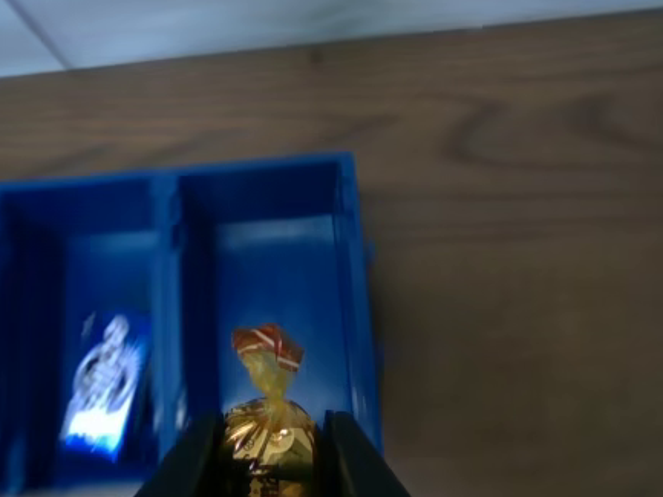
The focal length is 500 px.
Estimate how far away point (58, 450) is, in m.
0.298
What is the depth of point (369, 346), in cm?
25.0
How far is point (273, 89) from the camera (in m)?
0.376
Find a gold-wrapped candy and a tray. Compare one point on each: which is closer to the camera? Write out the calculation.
Gold-wrapped candy: pixel (271, 494), depth ≈ 7.7 cm
Tray: pixel (213, 246), depth ≈ 34.0 cm
Compare the depths: 7.7 < 34.0
Closer to the camera: gold-wrapped candy
